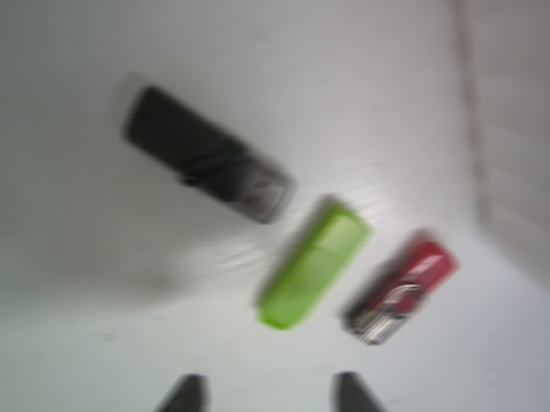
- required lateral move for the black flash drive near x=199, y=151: left
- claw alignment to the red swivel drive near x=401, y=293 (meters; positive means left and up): (-0.06, 0.01)
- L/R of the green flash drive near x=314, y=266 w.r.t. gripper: right
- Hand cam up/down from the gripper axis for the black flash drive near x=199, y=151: up
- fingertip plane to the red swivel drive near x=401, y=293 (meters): 0.04
